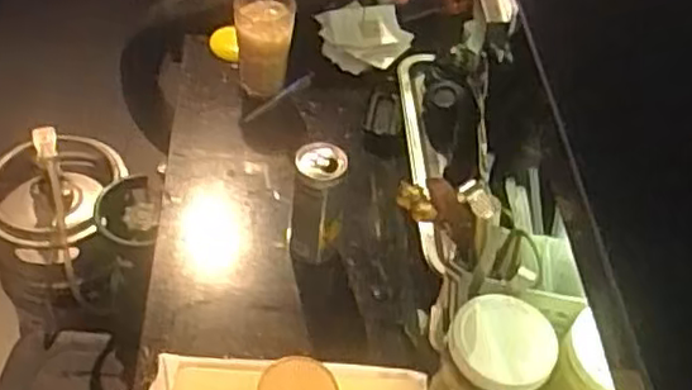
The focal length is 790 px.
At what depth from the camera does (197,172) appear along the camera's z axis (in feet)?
3.164

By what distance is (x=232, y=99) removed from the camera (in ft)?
3.523

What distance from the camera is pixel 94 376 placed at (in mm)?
1131

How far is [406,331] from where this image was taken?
879mm

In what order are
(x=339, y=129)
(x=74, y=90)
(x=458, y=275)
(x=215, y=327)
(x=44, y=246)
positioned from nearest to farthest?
(x=458, y=275) < (x=215, y=327) < (x=339, y=129) < (x=44, y=246) < (x=74, y=90)

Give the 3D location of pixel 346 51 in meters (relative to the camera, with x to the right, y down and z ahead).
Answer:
(0.000, -0.201, 1.103)

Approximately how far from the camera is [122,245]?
1.066 meters

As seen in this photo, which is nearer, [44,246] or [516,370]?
[516,370]

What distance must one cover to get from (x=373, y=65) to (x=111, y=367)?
0.577 metres

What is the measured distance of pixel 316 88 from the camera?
108.9 centimetres

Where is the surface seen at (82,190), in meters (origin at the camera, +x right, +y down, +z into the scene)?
(-0.431, -0.007, 1.270)

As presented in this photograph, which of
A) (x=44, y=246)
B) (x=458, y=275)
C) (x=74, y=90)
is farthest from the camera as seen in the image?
(x=74, y=90)

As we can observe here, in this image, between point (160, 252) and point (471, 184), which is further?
point (160, 252)

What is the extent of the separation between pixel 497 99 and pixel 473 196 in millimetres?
190

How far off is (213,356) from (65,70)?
1535mm

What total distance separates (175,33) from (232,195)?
1.115 ft

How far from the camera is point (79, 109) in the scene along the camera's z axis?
6.842 feet

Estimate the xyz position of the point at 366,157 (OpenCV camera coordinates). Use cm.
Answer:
(2.5, -4.7, 100.3)

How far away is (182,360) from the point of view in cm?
79.7

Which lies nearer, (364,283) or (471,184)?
(471,184)

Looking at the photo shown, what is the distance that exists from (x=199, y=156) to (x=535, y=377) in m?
0.502

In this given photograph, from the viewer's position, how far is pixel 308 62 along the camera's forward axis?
3.714ft

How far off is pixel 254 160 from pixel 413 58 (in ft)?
0.856
